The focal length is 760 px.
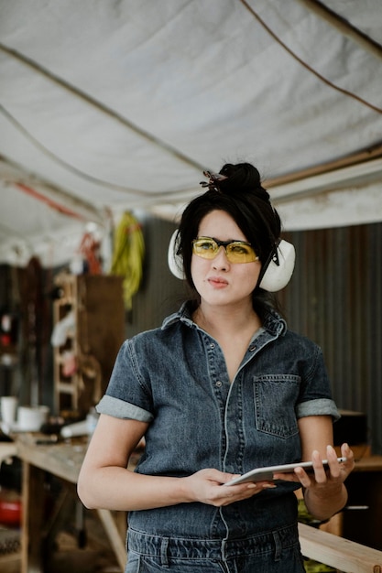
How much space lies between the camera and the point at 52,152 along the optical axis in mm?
4980

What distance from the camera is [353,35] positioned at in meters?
2.49

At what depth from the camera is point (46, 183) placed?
5973 millimetres

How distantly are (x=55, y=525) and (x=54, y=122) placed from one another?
2.47 m

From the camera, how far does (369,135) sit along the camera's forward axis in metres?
3.12

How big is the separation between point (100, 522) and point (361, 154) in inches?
162

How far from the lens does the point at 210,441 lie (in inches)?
67.2

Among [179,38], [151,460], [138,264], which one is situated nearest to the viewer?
[151,460]

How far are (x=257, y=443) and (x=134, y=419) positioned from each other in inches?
11.3

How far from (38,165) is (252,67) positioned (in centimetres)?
293

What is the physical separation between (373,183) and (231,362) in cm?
189

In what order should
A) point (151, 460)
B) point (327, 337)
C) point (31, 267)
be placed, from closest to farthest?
point (151, 460), point (327, 337), point (31, 267)

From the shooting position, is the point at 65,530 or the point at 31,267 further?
the point at 31,267

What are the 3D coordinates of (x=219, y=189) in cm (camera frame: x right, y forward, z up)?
(7, 183, 24)

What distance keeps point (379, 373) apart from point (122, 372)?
6.87ft

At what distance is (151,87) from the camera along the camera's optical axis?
3398 mm

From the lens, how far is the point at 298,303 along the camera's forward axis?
4.11 m

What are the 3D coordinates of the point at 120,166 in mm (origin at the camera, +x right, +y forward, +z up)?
(-436, 4688, 745)

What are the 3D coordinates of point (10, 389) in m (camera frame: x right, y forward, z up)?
(-2.25, 9.46, -1.29)

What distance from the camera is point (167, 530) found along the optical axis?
1709 mm

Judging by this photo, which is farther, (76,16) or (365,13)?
(76,16)

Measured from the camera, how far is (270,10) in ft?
8.34
